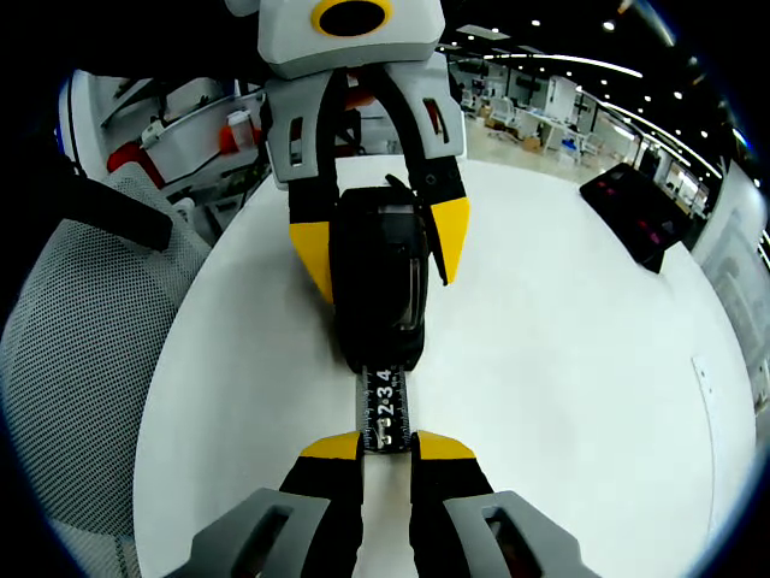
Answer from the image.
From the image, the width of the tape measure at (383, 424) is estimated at 0.024 m.
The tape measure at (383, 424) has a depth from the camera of 0.118 m.
